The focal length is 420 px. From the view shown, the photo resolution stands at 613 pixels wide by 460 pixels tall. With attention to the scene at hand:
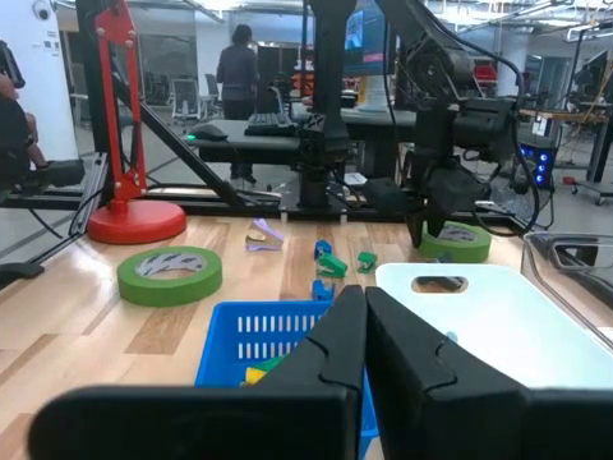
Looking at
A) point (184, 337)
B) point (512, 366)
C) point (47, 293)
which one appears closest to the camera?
point (512, 366)

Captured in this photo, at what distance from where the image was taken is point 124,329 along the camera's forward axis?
0.419 m

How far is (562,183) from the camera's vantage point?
4393mm

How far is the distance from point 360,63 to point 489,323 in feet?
2.971

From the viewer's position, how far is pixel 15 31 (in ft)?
11.224

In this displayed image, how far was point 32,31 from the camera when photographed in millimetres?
3510

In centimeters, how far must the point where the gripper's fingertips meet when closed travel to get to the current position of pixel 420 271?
29.6

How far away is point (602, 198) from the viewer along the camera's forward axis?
157.73 inches

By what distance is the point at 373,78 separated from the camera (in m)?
1.156

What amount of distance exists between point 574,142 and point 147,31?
14.857 feet

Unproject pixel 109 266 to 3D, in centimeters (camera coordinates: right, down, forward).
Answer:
(-25.8, 4.8, 55.2)

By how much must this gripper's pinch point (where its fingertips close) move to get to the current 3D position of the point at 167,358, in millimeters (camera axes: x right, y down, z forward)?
(-140, 96, 269)

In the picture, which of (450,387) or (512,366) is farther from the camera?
(512,366)

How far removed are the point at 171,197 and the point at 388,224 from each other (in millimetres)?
412

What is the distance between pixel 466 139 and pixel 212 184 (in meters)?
0.442

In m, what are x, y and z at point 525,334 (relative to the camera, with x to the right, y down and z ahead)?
(0.196, 0.093, 0.358)

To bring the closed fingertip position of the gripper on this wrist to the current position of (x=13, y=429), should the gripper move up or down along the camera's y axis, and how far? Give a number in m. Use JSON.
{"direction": "down", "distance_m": 0.121}

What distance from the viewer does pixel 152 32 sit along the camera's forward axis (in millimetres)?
3918

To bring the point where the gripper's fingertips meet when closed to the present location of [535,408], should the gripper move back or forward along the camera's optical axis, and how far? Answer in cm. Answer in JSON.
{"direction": "back", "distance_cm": 7.5}

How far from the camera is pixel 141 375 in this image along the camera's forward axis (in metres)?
0.355

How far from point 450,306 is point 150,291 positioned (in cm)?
31.5

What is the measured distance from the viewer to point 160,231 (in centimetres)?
63.8

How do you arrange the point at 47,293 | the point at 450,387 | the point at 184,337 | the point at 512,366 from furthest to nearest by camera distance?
1. the point at 47,293
2. the point at 184,337
3. the point at 512,366
4. the point at 450,387

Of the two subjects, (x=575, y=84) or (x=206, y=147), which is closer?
(x=206, y=147)

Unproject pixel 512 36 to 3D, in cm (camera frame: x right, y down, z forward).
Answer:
(201.8, -189.2, 393.0)

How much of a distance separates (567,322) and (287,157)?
3.089 ft

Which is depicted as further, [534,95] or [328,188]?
[534,95]
